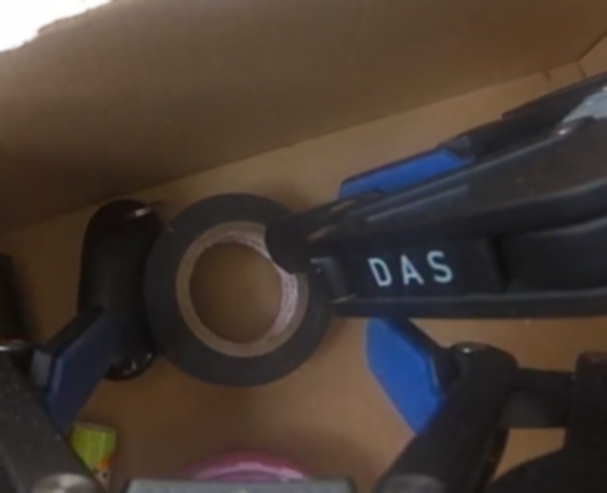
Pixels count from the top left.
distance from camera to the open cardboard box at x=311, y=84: 8 in
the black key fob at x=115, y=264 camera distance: 8 in
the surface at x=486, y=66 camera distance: 9 in
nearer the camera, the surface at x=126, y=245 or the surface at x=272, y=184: the surface at x=126, y=245
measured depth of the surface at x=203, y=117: 7 in
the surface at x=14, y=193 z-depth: 7 in
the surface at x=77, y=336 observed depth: 5 in
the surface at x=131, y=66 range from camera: 6 in
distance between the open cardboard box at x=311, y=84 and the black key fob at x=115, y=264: 4 in
